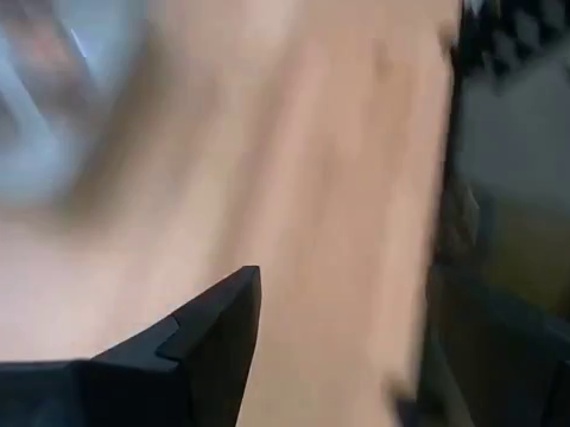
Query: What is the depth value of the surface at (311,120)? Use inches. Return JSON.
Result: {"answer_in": 14}
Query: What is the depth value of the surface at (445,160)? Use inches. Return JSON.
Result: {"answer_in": 15}
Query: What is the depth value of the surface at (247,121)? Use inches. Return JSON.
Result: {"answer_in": 13}
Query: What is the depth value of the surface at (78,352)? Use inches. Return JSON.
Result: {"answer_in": 10}
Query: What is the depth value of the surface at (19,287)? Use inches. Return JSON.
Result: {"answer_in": 10}
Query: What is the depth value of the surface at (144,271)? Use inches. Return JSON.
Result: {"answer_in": 11}
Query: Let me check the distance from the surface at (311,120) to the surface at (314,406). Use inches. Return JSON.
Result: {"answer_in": 9}
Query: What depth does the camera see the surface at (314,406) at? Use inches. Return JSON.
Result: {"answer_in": 11}
